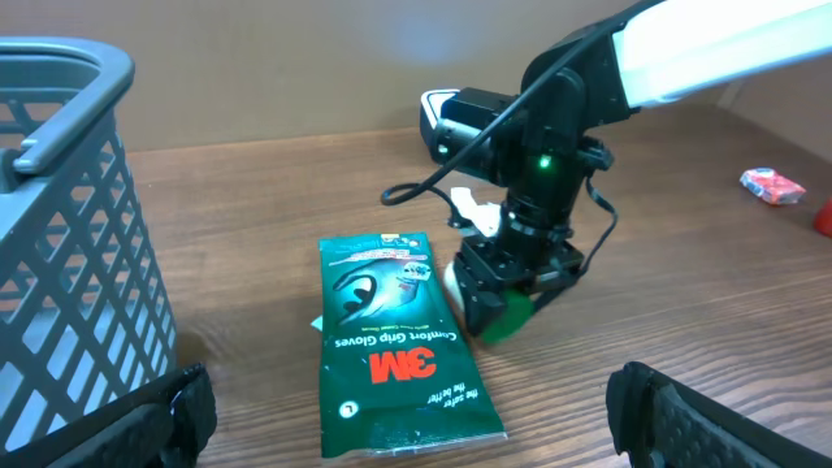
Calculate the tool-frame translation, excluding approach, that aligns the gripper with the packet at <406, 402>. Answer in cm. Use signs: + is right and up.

-0.9, -19.4

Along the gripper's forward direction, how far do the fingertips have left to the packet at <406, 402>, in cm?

17.2

